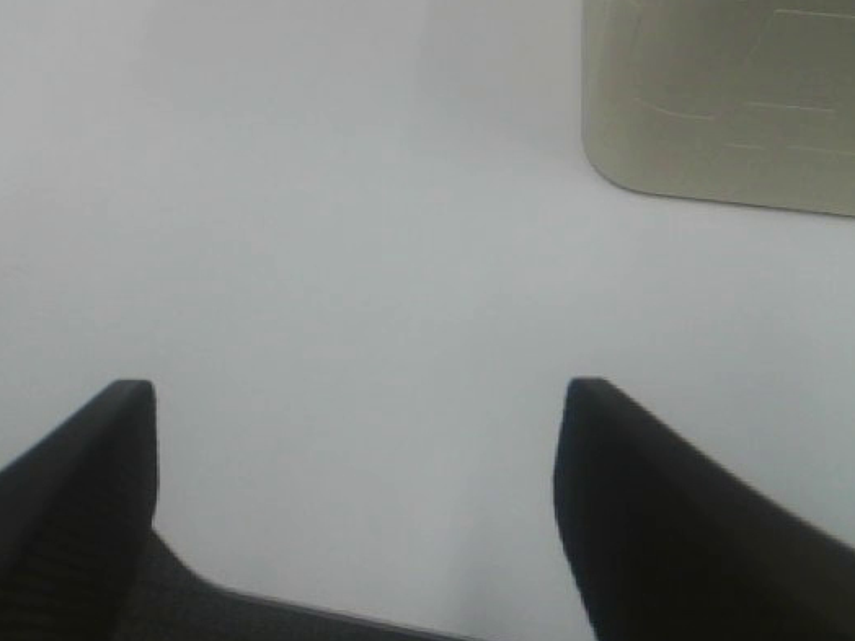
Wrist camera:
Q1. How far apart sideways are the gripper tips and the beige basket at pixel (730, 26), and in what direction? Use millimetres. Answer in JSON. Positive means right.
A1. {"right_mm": 141}

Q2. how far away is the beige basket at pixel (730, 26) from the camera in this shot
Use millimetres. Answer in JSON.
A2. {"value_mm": 300}

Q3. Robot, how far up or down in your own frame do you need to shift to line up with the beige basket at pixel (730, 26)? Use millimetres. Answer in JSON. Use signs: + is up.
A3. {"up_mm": 33}

